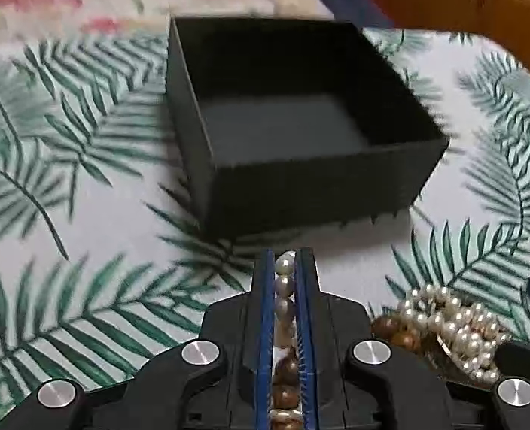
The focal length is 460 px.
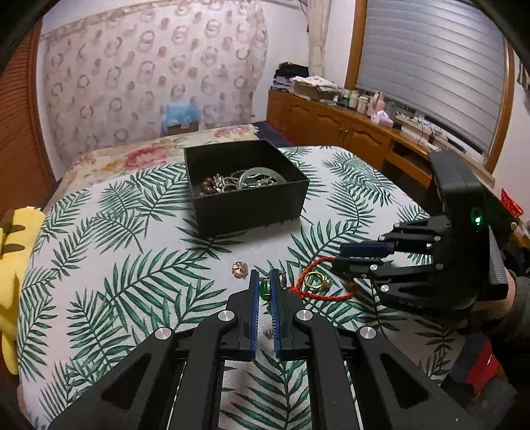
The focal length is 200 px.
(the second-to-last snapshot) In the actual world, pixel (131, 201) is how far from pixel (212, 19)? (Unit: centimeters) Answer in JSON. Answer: {"answer_cm": 12.1}
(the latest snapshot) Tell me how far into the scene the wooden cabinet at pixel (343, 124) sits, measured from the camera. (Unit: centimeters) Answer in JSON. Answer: {"answer_cm": 133.0}
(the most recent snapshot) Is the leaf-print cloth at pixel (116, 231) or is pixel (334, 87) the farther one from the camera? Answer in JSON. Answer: {"answer": "pixel (334, 87)"}
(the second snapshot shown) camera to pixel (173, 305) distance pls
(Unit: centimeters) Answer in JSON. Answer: {"answer_cm": 15.9}
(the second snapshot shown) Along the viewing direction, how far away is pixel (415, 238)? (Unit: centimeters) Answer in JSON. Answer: {"answer_cm": 16.3}
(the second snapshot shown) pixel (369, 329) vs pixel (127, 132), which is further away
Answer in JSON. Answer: {"answer": "pixel (127, 132)"}
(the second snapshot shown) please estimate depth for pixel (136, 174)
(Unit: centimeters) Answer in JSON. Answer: {"answer_cm": 30.1}
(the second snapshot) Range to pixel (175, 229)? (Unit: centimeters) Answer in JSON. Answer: {"answer_cm": 22.4}
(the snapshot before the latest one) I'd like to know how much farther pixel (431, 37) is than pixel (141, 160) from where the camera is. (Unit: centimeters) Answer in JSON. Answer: {"answer_cm": 17.0}
